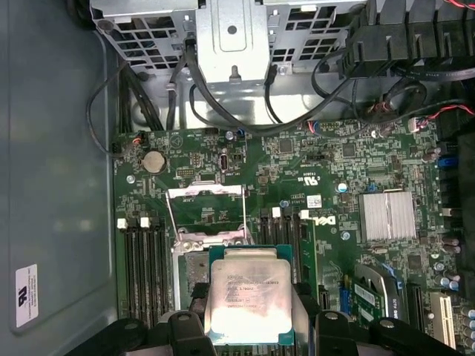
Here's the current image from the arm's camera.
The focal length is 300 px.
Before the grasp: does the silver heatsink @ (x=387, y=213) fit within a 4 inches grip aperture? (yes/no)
Yes

